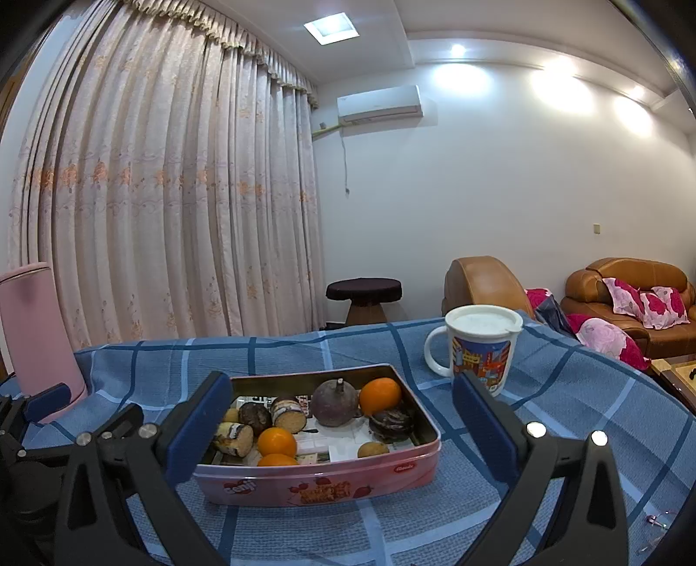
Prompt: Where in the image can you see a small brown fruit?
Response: (373, 449)

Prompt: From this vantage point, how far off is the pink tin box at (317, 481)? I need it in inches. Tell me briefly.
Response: Maybe 6.2 inches.

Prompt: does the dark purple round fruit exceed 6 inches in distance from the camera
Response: yes

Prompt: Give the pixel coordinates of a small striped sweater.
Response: No small striped sweater in view, so I can't say.

